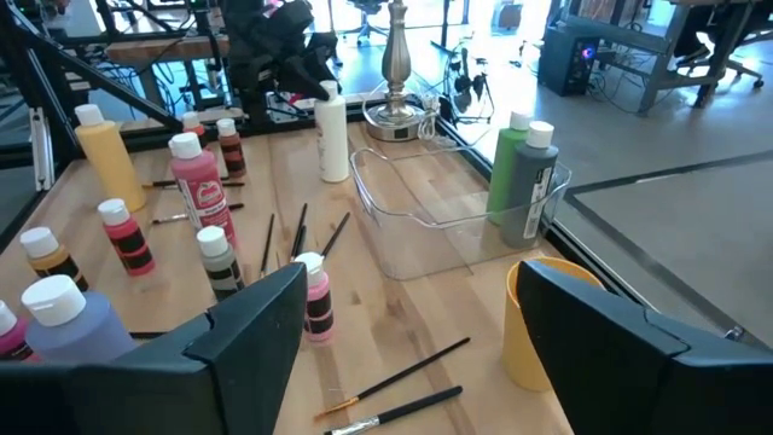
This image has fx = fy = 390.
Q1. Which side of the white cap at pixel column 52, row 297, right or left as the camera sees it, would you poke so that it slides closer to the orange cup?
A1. Left

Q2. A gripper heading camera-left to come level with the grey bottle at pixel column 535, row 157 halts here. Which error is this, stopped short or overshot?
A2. Overshot

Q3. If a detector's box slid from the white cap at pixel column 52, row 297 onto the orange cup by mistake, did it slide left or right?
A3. Right

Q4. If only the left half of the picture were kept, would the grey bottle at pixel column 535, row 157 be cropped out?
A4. Yes

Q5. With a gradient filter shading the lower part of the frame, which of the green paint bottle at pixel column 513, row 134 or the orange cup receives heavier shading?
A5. The orange cup

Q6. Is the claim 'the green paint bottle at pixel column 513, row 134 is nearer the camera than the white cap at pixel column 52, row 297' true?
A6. No

